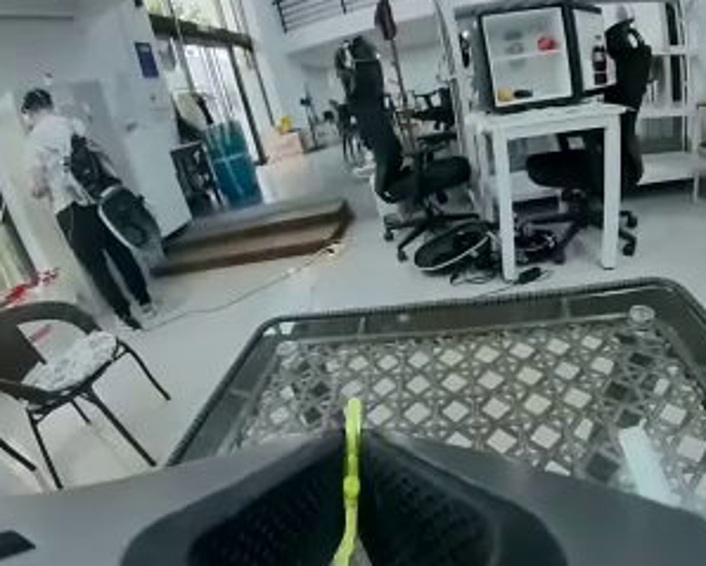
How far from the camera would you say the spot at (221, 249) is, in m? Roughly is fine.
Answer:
2.9 m
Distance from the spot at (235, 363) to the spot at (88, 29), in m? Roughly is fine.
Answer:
4.2 m
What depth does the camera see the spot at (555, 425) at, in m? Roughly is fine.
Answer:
0.3 m
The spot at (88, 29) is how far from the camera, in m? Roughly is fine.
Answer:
2.6 m
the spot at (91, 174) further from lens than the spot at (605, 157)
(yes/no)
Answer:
yes
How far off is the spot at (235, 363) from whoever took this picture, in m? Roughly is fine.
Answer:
0.5 m
